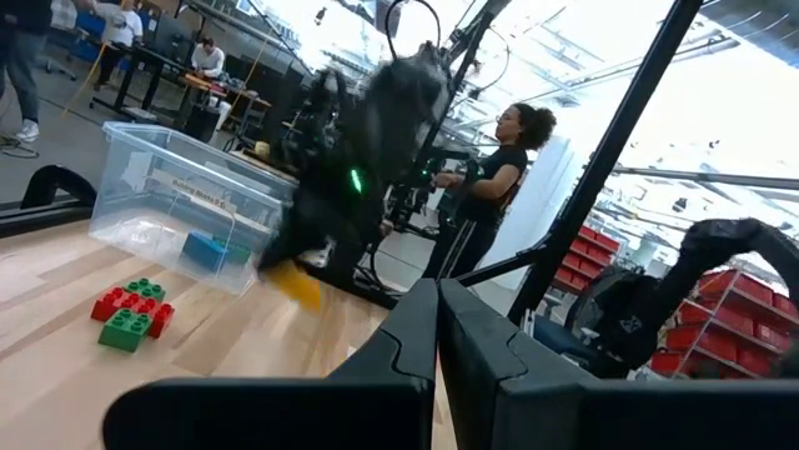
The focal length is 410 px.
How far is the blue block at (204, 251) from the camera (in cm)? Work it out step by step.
Physical span ≈ 5.4 cm
Opposite edges: (187, 240), (222, 262)
Span in the image = √((222 − 187)² + (262 − 240)²) = 41 px
Distance = focal length × physical span / span in the image = 410 × 5.4 / 41 = 54.0 cm
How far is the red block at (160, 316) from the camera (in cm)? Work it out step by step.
Physical span ≈ 3.4 cm
Opposite edges: (151, 335), (167, 304)
Span in the image = √((167 − 151)² + (335 − 304)²) = 35 px
Distance = focal length × physical span / span in the image = 410 × 3.4 / 35 = 39.8 cm
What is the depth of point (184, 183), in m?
0.514
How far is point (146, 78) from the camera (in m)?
4.260
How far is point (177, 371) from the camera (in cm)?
37.4
